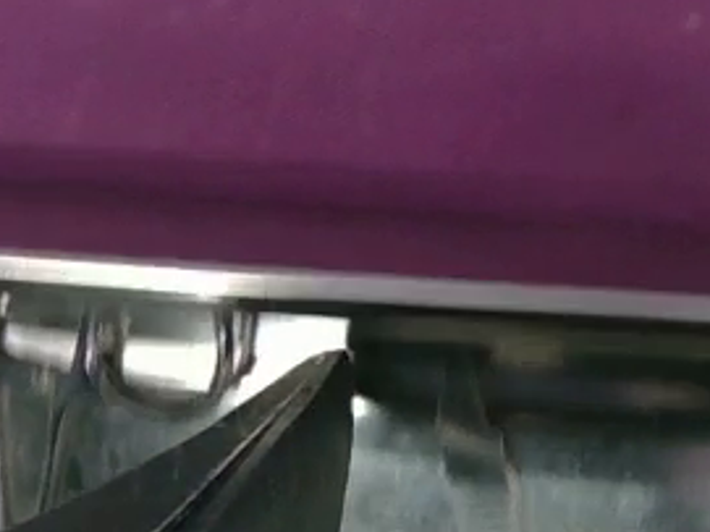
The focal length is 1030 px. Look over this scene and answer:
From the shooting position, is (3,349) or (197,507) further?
(3,349)

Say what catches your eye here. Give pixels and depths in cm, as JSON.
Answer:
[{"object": "tray", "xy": [77, 271], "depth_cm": 15.3}]

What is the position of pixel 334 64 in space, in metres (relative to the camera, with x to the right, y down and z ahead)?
(-0.003, -0.027, 0.142)

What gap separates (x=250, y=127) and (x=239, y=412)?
0.147 ft

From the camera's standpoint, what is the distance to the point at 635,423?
15.4 cm

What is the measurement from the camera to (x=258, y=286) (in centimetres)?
14.3

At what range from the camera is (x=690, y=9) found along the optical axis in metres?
0.13

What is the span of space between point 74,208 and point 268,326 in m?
0.03

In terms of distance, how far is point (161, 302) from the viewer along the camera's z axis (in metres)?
0.16

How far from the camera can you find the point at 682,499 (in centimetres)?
15.7

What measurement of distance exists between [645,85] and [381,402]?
6.3cm

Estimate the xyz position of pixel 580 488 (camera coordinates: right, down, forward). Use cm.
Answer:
(3.5, 3.5, 16.0)

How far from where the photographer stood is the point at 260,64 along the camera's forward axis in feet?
0.47

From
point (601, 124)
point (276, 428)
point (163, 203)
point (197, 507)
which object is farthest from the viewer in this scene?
point (163, 203)

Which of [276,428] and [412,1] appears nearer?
[276,428]

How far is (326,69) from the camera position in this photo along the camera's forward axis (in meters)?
0.14

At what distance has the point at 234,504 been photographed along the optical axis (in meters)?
0.10

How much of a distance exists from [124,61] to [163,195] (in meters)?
0.02
